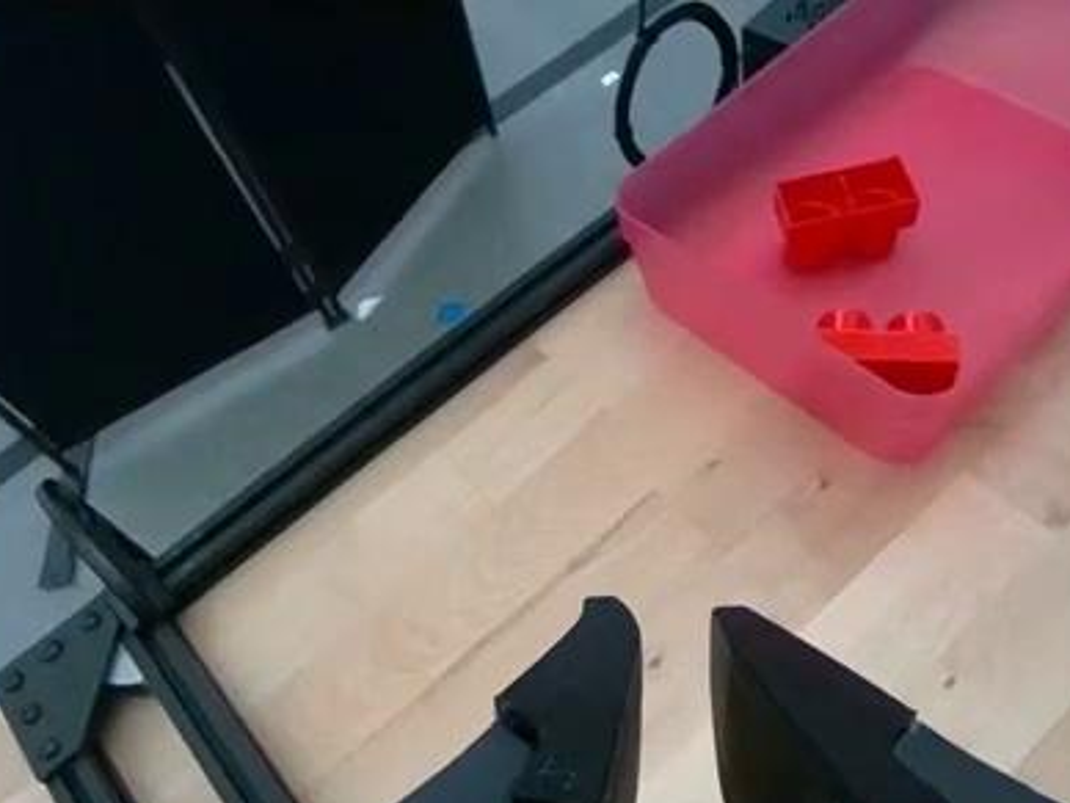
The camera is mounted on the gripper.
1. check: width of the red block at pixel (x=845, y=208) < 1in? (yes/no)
No
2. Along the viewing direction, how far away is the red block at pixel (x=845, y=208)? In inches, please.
17.8in
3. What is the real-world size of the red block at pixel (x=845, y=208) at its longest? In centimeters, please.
6.7cm
